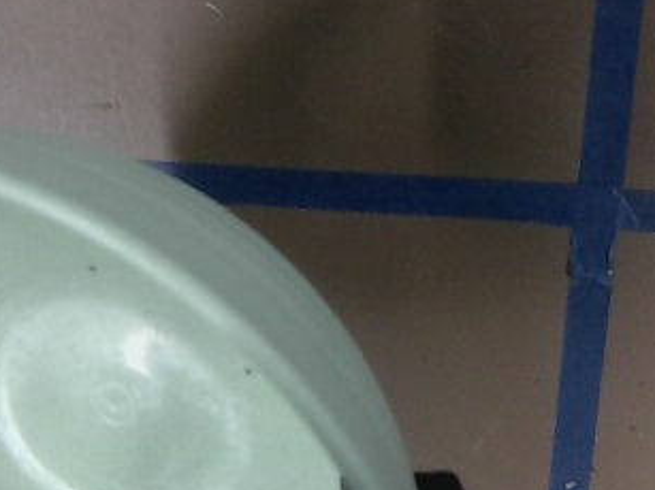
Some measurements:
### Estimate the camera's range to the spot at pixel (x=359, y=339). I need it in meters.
0.246 m

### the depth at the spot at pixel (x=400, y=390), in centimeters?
25.0 cm

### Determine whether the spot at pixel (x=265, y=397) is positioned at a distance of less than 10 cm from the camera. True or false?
false

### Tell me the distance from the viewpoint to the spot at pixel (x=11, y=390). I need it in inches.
7.7 in

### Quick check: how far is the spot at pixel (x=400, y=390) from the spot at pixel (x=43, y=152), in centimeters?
13.0 cm

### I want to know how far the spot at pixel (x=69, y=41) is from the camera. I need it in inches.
9.0 in

